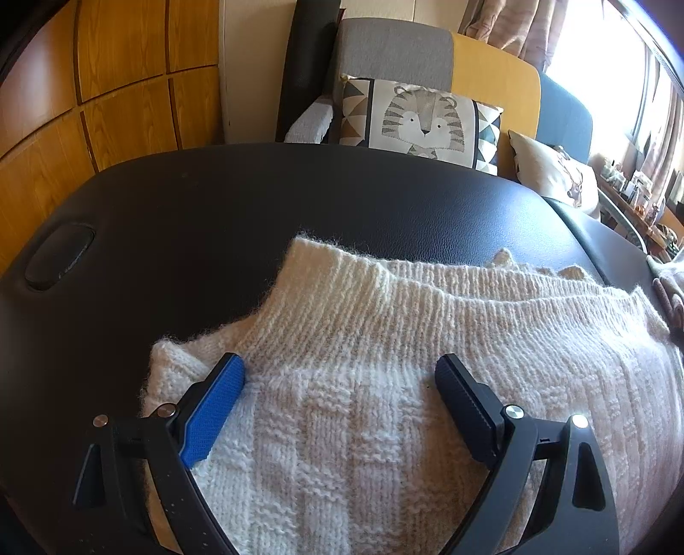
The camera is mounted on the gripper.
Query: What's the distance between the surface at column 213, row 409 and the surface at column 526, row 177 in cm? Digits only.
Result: 94.6
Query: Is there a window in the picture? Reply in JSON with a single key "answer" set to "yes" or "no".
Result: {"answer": "yes"}
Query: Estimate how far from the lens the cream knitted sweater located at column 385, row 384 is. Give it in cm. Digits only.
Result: 10.4
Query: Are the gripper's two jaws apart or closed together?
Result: Apart
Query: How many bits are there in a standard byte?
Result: Eight bits
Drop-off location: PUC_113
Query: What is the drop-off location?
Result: PUC_113
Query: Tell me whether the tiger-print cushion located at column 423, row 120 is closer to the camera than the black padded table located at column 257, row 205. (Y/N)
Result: N
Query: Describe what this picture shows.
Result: A gripper reaches over a cream knitted garment lying on a black padded surface, with a multicoloured seat, patterned cushions and a bright window behind.
